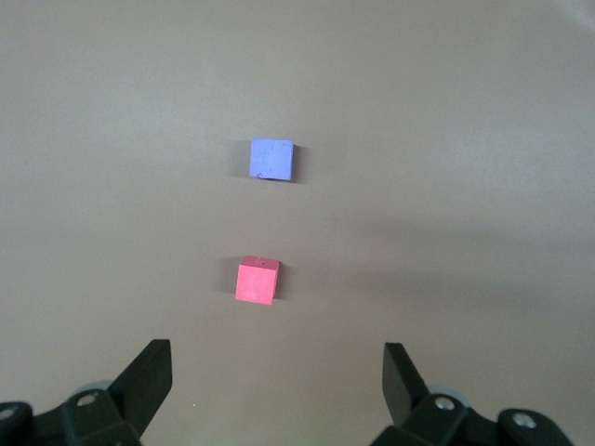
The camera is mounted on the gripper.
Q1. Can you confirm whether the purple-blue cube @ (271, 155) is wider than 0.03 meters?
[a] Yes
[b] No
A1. a

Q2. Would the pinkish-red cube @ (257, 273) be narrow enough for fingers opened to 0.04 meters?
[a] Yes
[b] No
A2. b

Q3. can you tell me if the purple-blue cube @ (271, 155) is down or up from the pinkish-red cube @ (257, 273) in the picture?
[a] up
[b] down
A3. a

